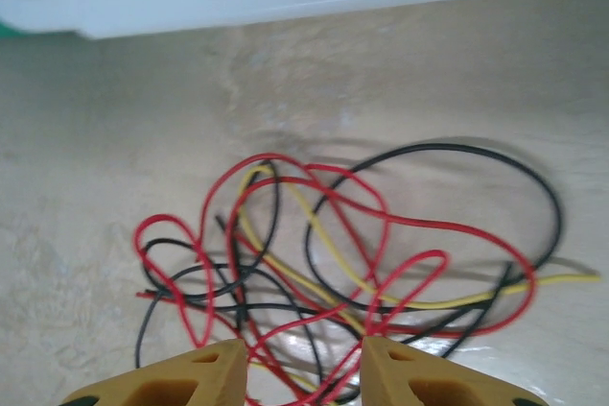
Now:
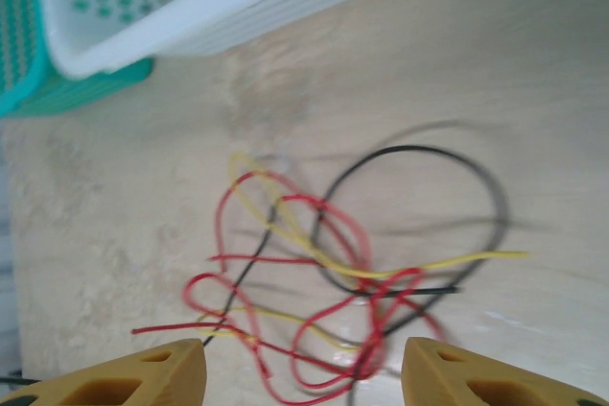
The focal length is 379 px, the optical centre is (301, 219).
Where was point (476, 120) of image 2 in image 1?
[558, 177]
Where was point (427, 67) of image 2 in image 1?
[508, 101]
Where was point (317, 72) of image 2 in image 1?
[360, 74]
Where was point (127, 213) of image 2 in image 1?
[58, 198]
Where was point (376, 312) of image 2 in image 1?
hidden
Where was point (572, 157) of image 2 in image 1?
out of view
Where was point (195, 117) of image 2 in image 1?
[172, 93]
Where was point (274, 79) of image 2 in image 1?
[297, 69]
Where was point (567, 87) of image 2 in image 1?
out of view
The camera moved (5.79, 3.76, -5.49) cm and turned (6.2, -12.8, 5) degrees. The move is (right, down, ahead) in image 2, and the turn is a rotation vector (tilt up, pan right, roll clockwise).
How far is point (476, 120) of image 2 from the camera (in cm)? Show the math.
Match in image 1: (558, 177)
Lens distortion: small
With the camera's turn undone = (558, 177) rotated by (-6.2, 12.8, -5) degrees = (698, 183)
Parallax in x = 698 - 476 = 222 px
Pixels from centre = 698 - 301 = 397 px
Depth = (focal length · move right - pixels from centre · move ahead) / parallax = (379 · 5.79 - 397 · (-5.49)) / 222 = (2194.41 - (-2179.53)) / 222 = 4373.94 / 222 = 19.7 cm
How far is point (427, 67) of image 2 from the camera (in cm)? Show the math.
Match in image 1: (508, 101)
Lens distortion: small
With the camera's turn undone = (508, 101) rotated by (-6.2, 12.8, -5) degrees = (614, 106)
Parallax in x = 614 - 427 = 187 px
Pixels from centre = 614 - 301 = 313 px
Depth = (focal length · move right - pixels from centre · move ahead) / parallax = (379 · 5.79 - 313 · (-5.49)) / 187 = (2194.41 - (-1718.37)) / 187 = 3912.78 / 187 = 20.9 cm
